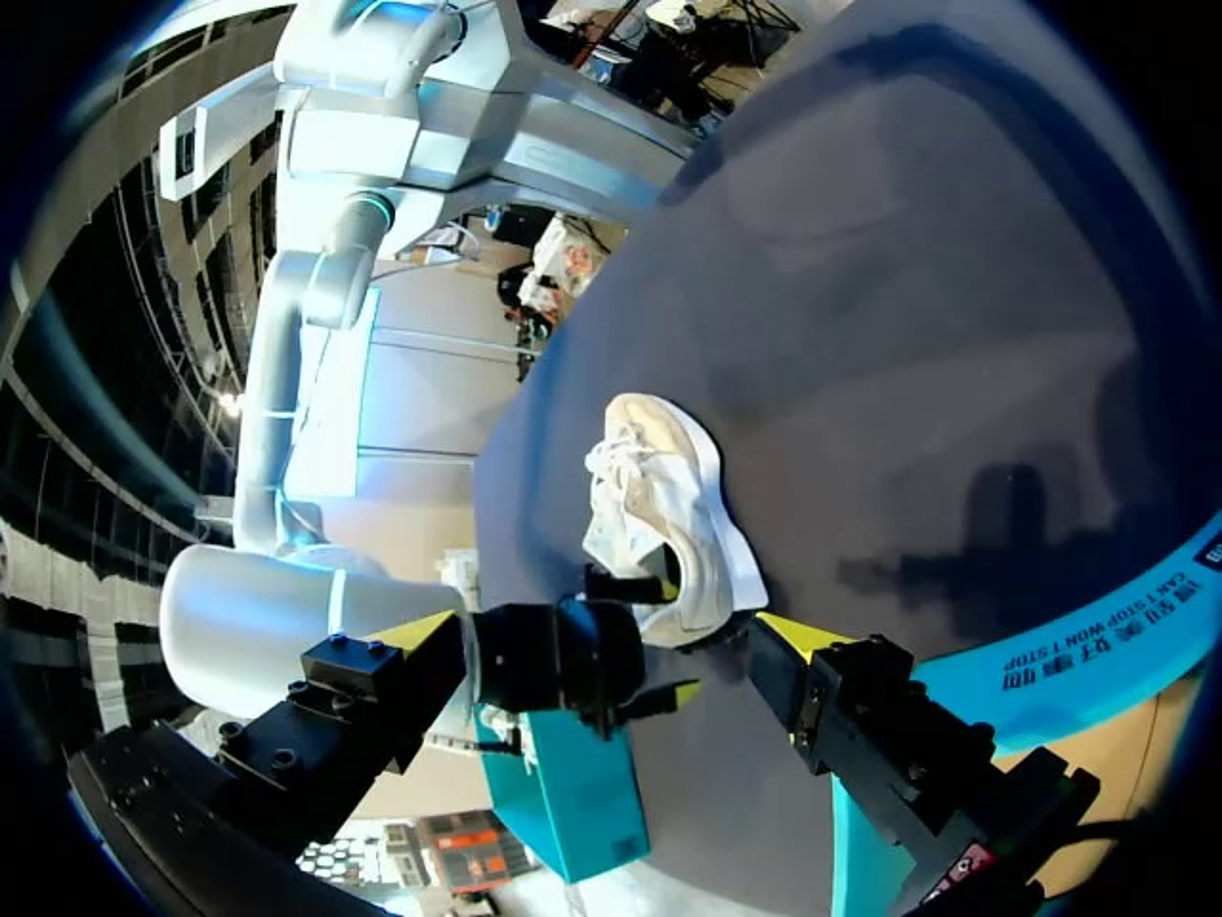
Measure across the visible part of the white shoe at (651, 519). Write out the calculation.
True size: about 13.8 cm
Endpoints: (582, 544), (720, 496)
Size in pixels = sqrt((720 - 582)^2 + (544 - 496)^2) = 146 px
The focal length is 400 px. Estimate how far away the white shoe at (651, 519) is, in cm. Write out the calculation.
Depth = focal length * true size / size in pixels = 400 * 13.8 / 146 = 37.8 cm
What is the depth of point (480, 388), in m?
2.61
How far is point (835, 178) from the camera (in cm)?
26.5
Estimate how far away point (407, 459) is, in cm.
217.4
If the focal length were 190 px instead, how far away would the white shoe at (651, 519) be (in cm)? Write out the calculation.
Depth = focal length * true size / size in pixels = 190 * 13.8 / 146 = 18.0 cm
